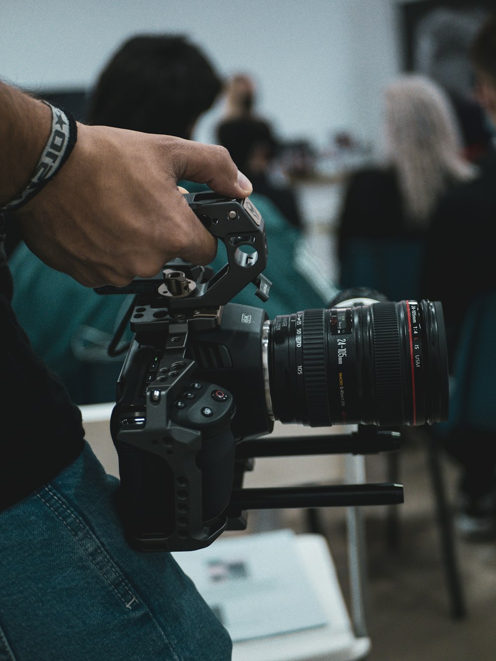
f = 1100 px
**What size is the lens zoom ring near (388, 364) along its longest edge?
[a] 18.3 cm [b] 39.1 cm [c] 8.6 cm [d] 83.2 cm**
c

**What's the camera lens's width?
[a] 25.9 cm [b] 14.8 cm [c] 4.8 cm [d] 8.4 cm**
d

**Would you mind estimating how wide the black rod near (315, 496) is?**
1.4 cm

